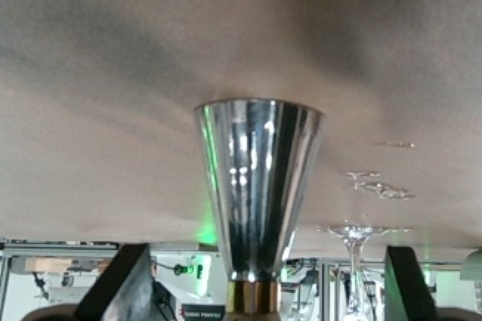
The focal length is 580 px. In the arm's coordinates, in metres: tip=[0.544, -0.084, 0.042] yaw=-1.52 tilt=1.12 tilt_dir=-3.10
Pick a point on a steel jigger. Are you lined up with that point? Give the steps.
Steel jigger: pixel (256, 157)
Where the gripper would land if it went straight down: (265, 292)
Error right in the picture ≈ -0.003 m
Error up in the picture ≈ 0.012 m
Picture right, in the arm's axes = (cos(yaw), sin(yaw)) = (cos(-1.52), sin(-1.52)) = (0.051, -0.999)
Picture up, in the arm's axes = (-sin(yaw), cos(yaw)) = (0.999, 0.051)
Move = error right · picture right + error up · picture up = -0.003 · (0.051, -0.999) + 0.012 · (0.999, 0.051) = (0.012, 0.004) m
Target = tip + move = (0.544, -0.084) + (0.012, 0.004) = (0.556, -0.080) m
Distance to move = √(0.012² + 0.004²) = 0.013 m
Lined up (within 0.02 m)? 0.013 < 0.02, so yes
